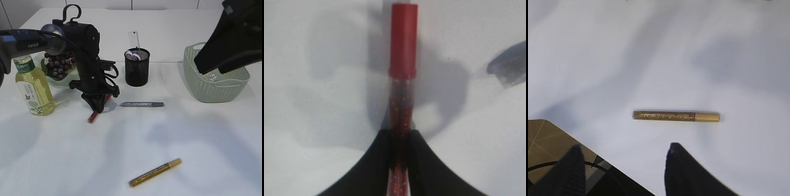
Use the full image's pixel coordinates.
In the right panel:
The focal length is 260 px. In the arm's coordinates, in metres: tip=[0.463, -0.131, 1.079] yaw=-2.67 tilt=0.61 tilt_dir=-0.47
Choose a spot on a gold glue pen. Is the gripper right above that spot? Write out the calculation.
Gold glue pen: at (676, 115)
Where the gripper would land: (693, 121)
Gap right in the image: about -0.025 m
Gap up in the image: about 0.008 m
Image right, in the arm's axes = (cos(yaw), sin(yaw)) = (cos(-2.67), sin(-2.67)) = (-0.891, -0.454)
Image up, in the arm's axes = (-sin(yaw), cos(yaw)) = (0.454, -0.891)
Move = gap right * image right + gap up * image up = -0.025 * (-0.891, -0.454) + 0.008 * (0.454, -0.891) = (0.026, 0.004) m
Goal = tip + move = (0.463, -0.131) + (0.026, 0.004) = (0.489, -0.127) m
Distance to move = sqrt(0.026^2 + 0.004^2) = 0.026 m
Lined up (within 0.02 m)? 0.026 >= 0.02, so no
